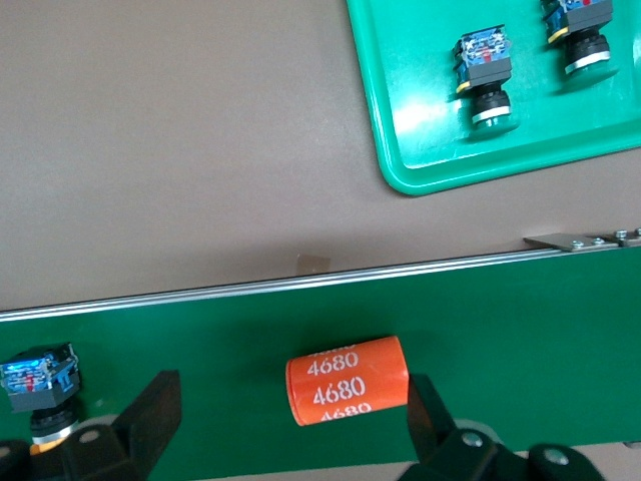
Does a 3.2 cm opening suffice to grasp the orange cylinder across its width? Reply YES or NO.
NO
